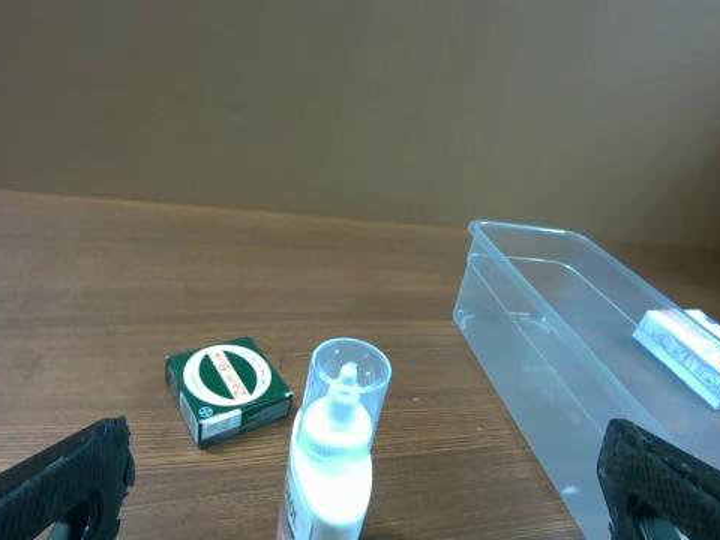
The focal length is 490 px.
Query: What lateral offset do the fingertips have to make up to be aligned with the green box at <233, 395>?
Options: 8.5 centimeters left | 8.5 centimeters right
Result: 8.5 centimeters left
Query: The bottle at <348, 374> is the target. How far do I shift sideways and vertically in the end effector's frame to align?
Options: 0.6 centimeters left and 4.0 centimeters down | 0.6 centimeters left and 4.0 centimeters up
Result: 0.6 centimeters left and 4.0 centimeters down
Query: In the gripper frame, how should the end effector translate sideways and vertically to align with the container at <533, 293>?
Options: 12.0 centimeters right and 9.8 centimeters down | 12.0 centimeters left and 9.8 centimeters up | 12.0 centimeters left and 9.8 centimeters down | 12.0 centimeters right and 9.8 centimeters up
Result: 12.0 centimeters right and 9.8 centimeters down
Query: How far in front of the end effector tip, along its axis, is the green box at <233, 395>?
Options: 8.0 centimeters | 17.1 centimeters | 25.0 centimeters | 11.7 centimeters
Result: 17.1 centimeters
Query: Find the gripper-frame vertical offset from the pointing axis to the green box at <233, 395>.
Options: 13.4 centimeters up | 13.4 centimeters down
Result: 13.4 centimeters down
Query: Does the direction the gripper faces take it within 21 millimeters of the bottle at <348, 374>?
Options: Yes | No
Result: No
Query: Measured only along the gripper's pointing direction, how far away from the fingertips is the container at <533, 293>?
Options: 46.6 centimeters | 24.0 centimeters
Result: 24.0 centimeters
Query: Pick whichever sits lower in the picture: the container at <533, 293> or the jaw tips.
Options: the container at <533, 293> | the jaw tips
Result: the jaw tips
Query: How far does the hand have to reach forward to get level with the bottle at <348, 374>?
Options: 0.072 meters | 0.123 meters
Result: 0.072 meters
